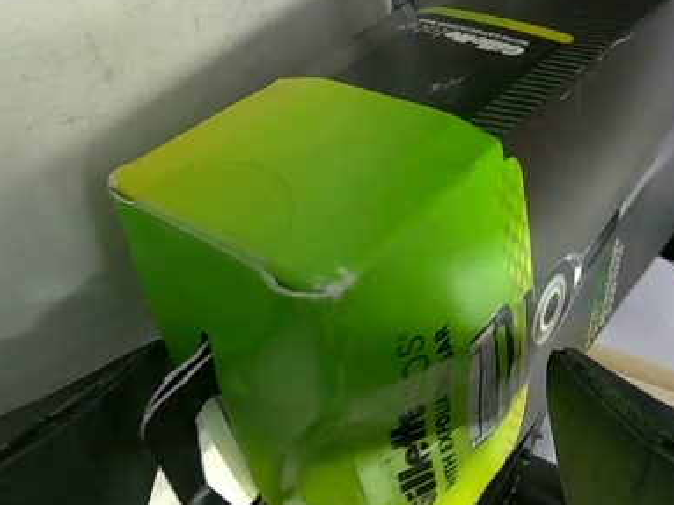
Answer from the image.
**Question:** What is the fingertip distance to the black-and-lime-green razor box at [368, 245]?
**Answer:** About 53 millimetres straight-line.

